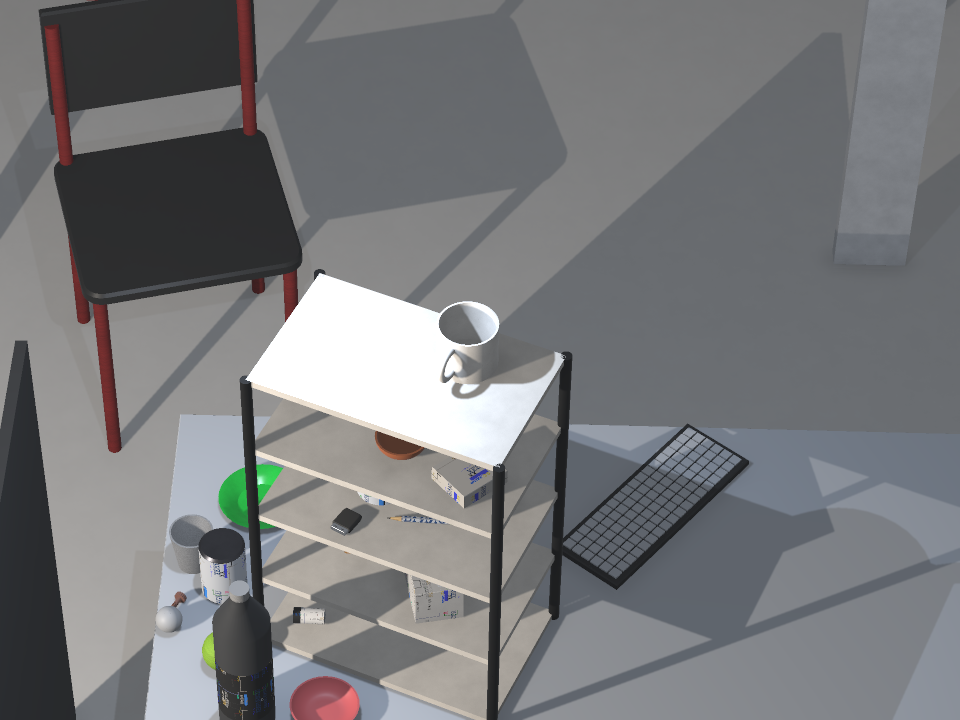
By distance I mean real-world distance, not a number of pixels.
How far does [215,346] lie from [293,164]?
1.920 feet

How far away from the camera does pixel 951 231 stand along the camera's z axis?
6938 millimetres

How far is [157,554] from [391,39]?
163.4 cm

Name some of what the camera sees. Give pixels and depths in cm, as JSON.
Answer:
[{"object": "bottle", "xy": [243, 657], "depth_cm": 473.3}, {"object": "keyboard", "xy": [652, 506], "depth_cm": 519.4}]

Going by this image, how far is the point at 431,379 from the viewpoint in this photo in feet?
15.019

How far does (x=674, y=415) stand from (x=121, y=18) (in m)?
1.411

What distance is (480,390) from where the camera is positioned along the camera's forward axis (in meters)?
4.564

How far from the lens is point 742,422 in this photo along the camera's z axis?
6535 millimetres

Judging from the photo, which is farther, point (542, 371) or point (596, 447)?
point (596, 447)

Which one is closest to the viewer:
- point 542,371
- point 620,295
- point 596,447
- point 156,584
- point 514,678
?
point 542,371

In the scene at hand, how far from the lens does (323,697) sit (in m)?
4.929

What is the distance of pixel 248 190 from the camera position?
6.328 meters

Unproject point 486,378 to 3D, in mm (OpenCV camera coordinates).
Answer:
(9, 27, 4578)

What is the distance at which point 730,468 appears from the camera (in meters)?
5.254

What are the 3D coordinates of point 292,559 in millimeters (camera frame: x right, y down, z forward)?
(-293, 312, 4918)

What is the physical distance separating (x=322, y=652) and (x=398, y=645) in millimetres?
121

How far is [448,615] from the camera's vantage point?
15.855 feet

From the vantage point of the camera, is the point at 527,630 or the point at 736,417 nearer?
the point at 527,630
